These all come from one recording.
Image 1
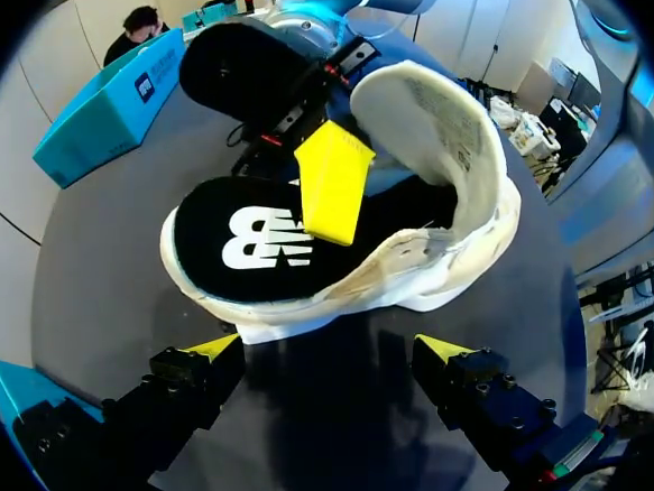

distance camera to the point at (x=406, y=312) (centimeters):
19.1
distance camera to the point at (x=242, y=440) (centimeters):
14.3
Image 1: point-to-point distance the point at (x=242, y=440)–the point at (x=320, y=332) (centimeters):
12.4
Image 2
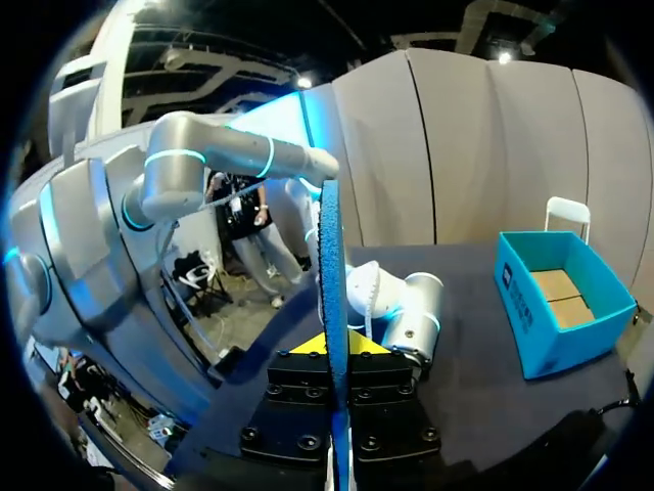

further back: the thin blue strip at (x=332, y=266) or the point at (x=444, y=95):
point at (x=444, y=95)
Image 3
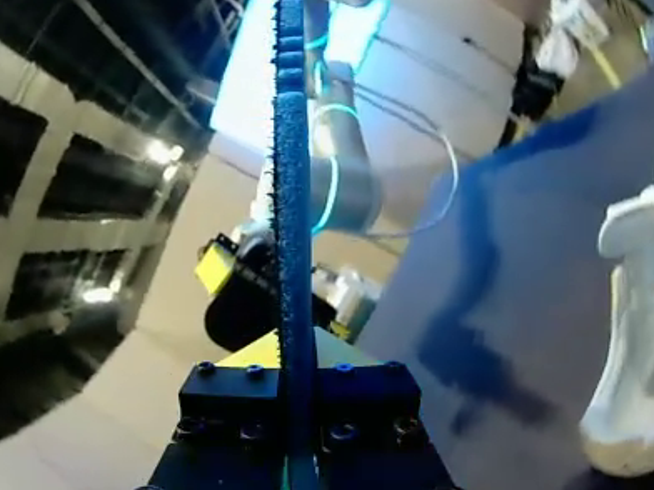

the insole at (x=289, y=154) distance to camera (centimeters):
7.4
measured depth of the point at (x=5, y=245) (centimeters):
311.3
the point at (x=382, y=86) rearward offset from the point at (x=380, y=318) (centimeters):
121.5
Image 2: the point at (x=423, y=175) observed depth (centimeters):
136.8
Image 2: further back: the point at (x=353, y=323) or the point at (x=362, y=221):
point at (x=362, y=221)
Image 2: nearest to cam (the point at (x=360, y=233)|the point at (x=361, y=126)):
point at (x=361, y=126)
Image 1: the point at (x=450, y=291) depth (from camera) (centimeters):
16.9
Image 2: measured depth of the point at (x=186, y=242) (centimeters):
231.5
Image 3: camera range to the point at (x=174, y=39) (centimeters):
418.5
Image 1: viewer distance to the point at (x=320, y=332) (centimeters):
18.5
